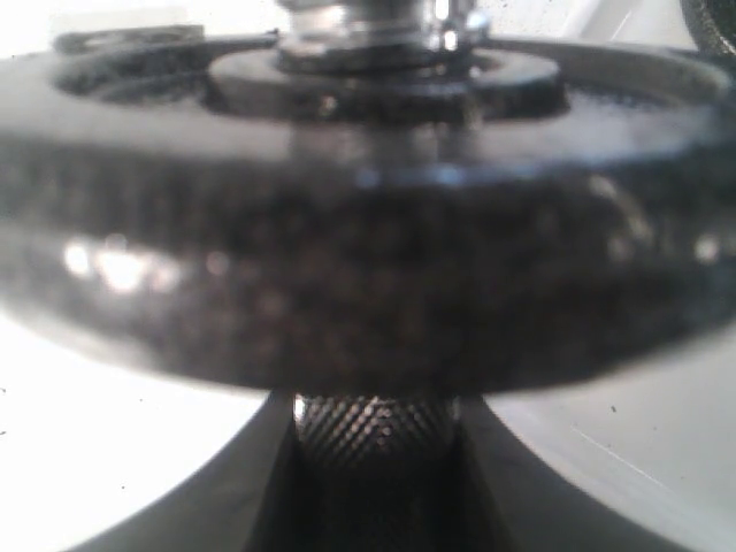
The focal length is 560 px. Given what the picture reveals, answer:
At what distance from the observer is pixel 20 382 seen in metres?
0.231

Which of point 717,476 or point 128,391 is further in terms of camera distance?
point 128,391

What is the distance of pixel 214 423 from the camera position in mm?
218

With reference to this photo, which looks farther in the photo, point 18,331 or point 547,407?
point 18,331

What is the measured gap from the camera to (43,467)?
0.732 ft

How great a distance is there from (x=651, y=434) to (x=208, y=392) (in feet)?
0.515

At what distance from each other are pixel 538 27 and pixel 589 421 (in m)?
0.153

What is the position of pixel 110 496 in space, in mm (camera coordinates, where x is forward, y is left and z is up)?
(218, 97, -93)

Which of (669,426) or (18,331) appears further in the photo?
(18,331)

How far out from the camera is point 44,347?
0.233 meters

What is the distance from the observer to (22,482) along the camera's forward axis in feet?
0.730

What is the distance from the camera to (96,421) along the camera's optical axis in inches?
8.82

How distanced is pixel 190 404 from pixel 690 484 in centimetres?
17.6

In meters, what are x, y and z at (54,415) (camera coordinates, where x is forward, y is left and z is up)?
(0.227, 0.123, -0.065)

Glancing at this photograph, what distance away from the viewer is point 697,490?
18.0cm

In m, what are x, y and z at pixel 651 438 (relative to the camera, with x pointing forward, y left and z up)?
(0.184, -0.092, -0.061)

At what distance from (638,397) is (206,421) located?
155mm

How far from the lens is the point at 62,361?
0.231 metres

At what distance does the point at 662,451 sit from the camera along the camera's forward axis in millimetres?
183

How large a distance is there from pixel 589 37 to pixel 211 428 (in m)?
0.212

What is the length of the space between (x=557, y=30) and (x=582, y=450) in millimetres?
159
